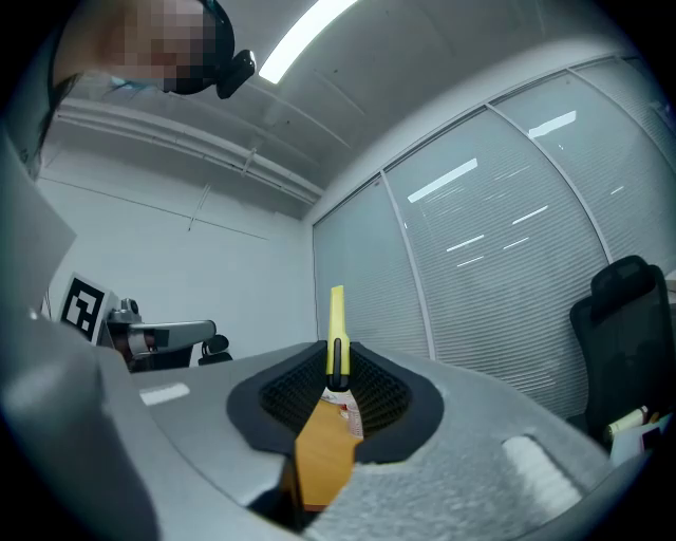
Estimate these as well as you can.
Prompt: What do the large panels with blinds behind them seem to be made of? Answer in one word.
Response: Glass

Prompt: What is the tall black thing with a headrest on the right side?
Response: An office chair

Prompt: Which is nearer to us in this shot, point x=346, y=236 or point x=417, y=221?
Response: Point x=417, y=221 is nearer.

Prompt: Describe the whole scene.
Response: This is a fisheye view of an office-like room with white walls and a row of large panels with blinds. In the foreground, a gripper with black textured fingers holds a slim yellow object upright over a grey surface. A person whose face is blurred out is at the upper left, and a black chair stands on the right.

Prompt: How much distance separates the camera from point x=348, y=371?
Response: Maybe 9.4 centimeters.

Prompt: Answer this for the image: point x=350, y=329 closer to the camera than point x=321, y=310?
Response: yes

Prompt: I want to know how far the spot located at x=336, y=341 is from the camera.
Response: About 10.6 centimeters from the camera.

